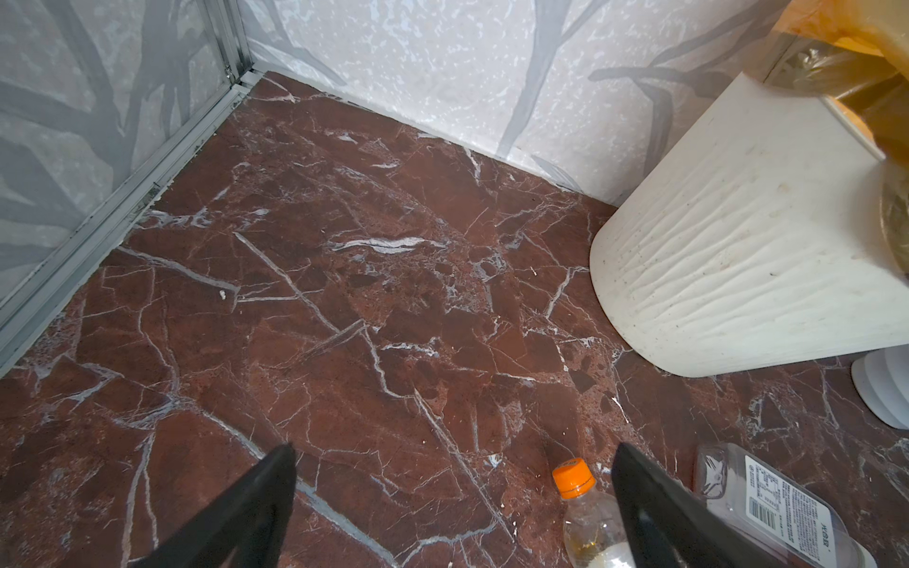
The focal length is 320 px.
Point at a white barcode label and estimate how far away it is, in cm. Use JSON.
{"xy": [790, 515], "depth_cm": 29.8}
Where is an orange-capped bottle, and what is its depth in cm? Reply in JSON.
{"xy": [592, 525], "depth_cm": 24.1}
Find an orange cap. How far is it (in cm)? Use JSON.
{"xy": [573, 476], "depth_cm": 25.9}
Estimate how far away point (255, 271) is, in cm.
30.3
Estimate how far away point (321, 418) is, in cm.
26.5
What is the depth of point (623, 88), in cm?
38.8
